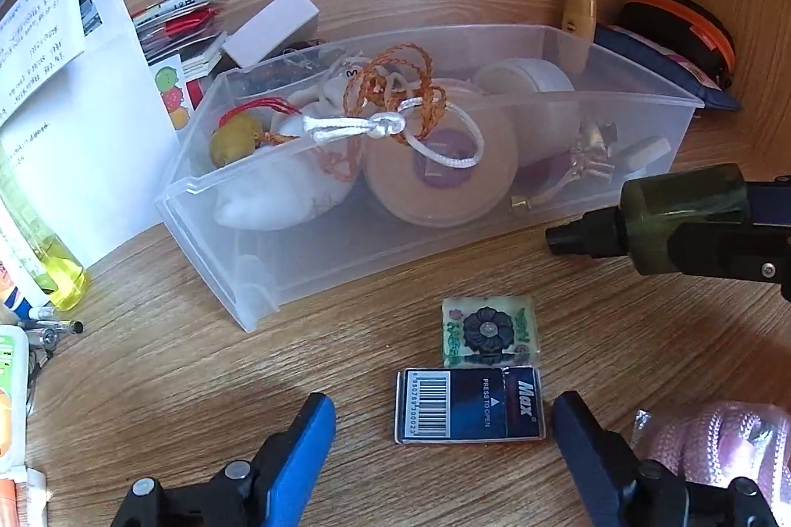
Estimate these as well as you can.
- Approaching the dark green bottle @ (x=676, y=221) to sweep it apart from the square floral tile @ (x=488, y=331): come at it from the right or left, in camera terms?
A. right
B. left
- B.
- A curtain drawn across the picture starting from the left side would cover which first, the dark green bottle @ (x=676, y=221) or the square floral tile @ (x=488, y=331)?
A. the square floral tile
B. the dark green bottle
- A.
